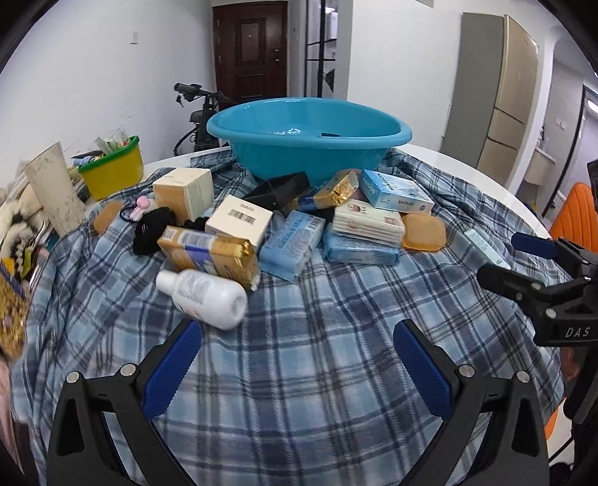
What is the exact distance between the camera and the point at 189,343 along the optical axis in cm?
8.9

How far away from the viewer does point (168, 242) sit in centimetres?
17.1

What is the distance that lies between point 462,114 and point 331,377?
78.76 inches

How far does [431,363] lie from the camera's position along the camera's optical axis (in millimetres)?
67

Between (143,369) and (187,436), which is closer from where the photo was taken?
(143,369)

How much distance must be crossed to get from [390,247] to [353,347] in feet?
0.353

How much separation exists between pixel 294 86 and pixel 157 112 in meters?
2.561

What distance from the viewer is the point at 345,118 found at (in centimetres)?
45.0

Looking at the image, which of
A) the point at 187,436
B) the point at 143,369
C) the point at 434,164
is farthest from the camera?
the point at 434,164

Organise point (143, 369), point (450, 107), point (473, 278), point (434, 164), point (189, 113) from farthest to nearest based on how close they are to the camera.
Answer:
1. point (189, 113)
2. point (450, 107)
3. point (434, 164)
4. point (473, 278)
5. point (143, 369)

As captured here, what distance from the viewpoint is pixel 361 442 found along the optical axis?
0.369 ft

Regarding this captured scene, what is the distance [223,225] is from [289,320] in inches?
3.90

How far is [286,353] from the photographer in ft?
0.542

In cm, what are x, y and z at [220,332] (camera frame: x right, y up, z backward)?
(-6.3, -7.1, -17.1)

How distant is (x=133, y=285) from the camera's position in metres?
0.190

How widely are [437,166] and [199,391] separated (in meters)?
0.601

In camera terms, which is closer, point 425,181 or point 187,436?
point 187,436

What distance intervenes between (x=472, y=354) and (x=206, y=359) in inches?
9.28

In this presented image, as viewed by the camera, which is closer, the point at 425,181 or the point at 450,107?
the point at 425,181

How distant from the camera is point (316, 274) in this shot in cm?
21.5

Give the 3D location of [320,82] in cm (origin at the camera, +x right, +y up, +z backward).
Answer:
(23.2, 174.8, -208.9)

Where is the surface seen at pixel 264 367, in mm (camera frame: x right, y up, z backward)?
(-26, -94, -156)

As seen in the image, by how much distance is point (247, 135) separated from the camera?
0.799 feet
